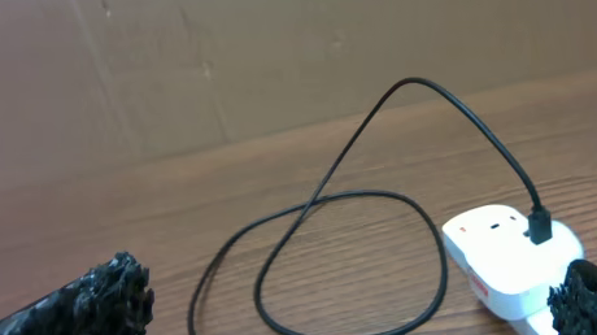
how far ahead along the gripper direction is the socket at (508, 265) Around 12.7 centimeters forward.
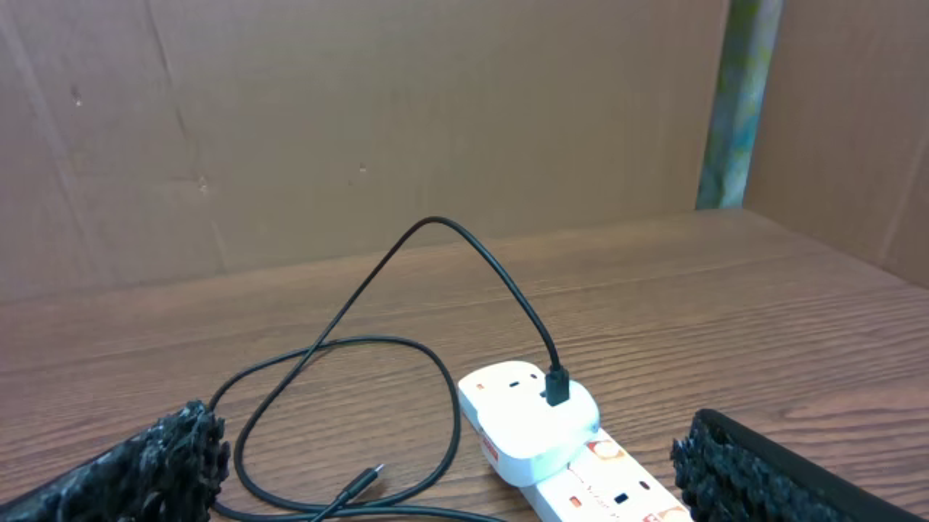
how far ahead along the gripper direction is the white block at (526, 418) Around 13.8 centimeters forward.
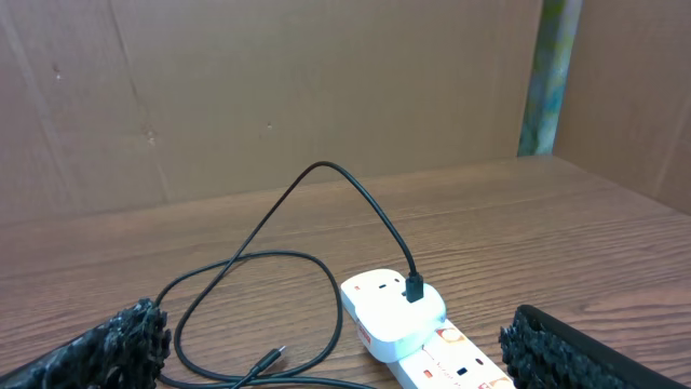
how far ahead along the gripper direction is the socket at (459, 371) Around 10.3 centimeters forward.
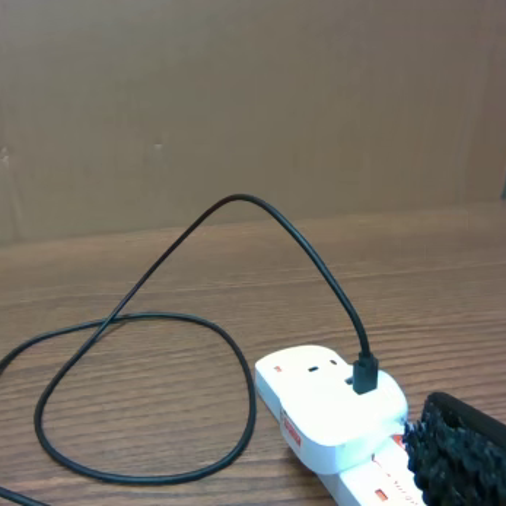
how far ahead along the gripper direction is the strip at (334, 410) Around 12.9 centimeters forward.
